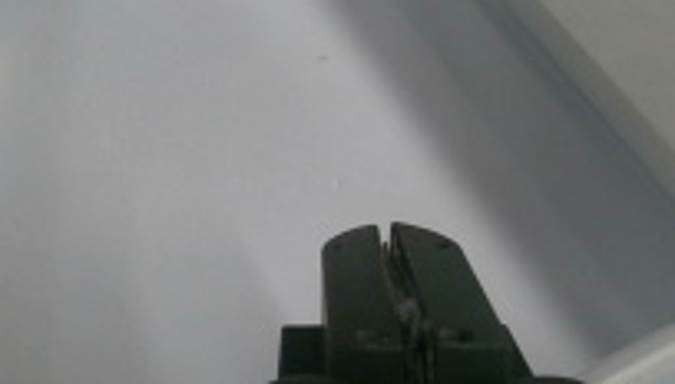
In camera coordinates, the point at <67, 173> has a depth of 17.8 centimeters.
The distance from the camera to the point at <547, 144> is 18.2 centimeters.
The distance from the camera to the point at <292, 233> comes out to 17.2 centimeters.
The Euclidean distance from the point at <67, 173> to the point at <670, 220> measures 14.7 centimeters.
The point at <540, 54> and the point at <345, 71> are 5.2 centimeters apart.
